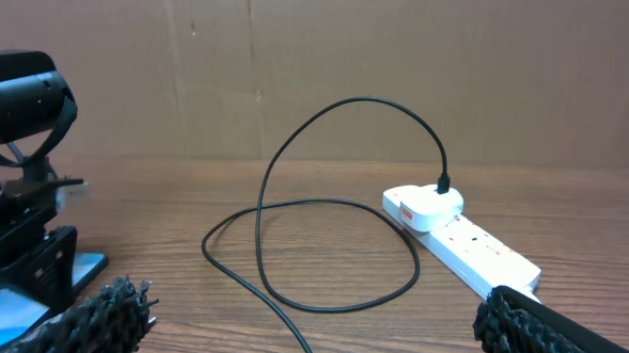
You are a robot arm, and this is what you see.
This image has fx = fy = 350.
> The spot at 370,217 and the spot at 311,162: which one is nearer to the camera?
The spot at 370,217.
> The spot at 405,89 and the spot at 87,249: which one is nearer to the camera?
The spot at 87,249.
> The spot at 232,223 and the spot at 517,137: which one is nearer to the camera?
The spot at 232,223.
